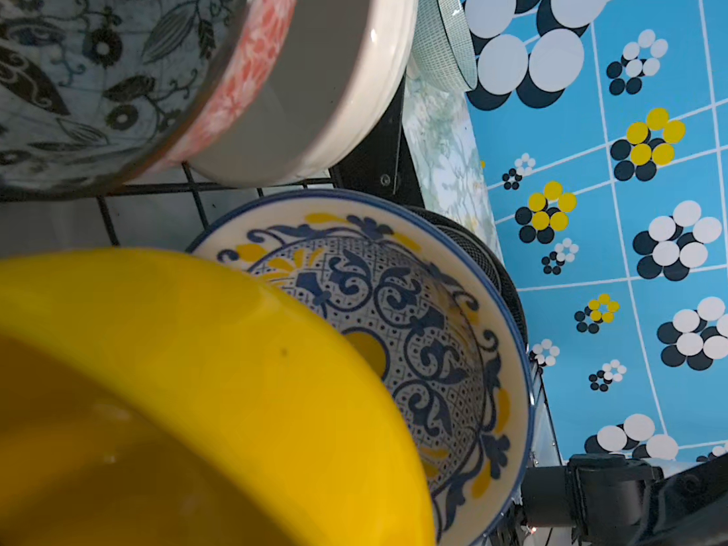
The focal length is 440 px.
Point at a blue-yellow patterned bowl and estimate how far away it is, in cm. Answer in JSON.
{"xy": [412, 323], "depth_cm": 17.3}
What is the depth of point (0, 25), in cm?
12.2
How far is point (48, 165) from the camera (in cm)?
10.5
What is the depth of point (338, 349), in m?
0.080
